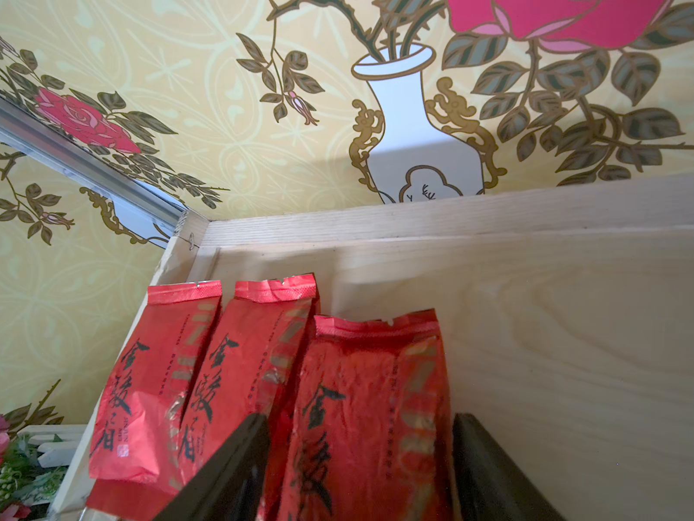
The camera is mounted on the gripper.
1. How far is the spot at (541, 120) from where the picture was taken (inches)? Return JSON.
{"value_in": 9.0}
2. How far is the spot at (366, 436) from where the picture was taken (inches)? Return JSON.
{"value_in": 3.4}
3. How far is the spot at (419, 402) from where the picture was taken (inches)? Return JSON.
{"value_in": 3.5}
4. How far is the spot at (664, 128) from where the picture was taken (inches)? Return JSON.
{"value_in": 8.1}
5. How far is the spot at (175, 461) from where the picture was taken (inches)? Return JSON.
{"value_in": 5.3}
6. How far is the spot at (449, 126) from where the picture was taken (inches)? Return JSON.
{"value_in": 10.2}
